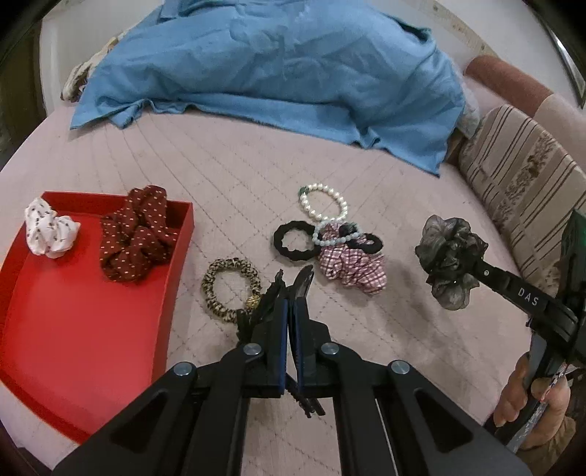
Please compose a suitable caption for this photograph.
Robotic grippers are positioned over a quilted surface scattered with hair accessories.
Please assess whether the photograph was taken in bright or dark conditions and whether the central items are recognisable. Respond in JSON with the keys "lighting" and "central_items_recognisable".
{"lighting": "bright", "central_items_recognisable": true}
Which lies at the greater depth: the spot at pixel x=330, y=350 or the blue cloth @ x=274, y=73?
blue cloth @ x=274, y=73
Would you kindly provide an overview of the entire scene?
Several hair ties and scrunchies lie on a pale quilted surface, with a red tray holding two scrunchies at the left and a crumpled blue cloth at the back. Black gripper jaws extend from the bottom of the view, while a hand at the right holds another black gripping tool with a dark, crumpled item at its end. Striped cushions are visible on the right.
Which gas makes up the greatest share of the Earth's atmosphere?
Nitrogen
